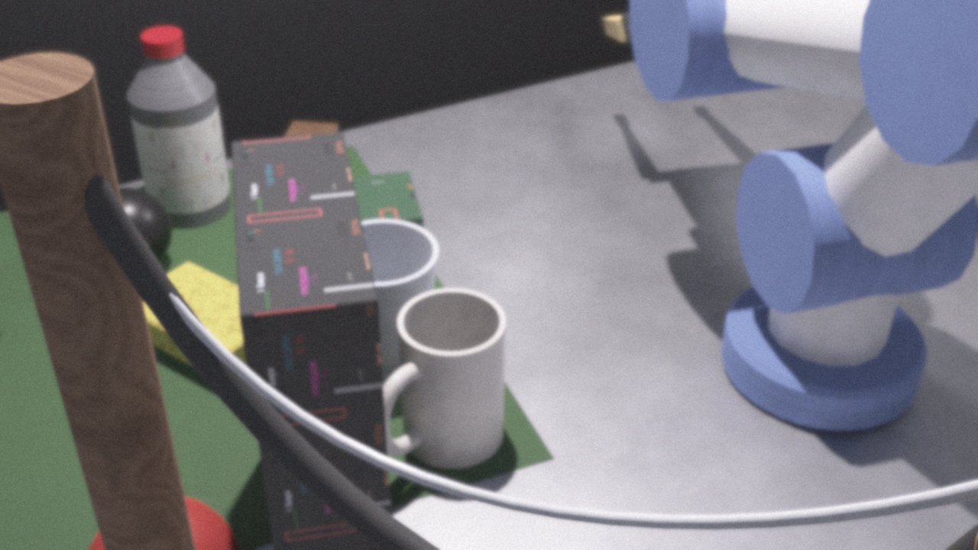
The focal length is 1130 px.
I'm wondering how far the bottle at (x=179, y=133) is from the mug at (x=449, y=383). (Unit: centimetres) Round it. 35 centimeters
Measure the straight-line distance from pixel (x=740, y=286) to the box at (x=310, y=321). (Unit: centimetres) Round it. 47 centimeters
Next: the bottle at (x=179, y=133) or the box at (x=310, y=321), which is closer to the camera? The box
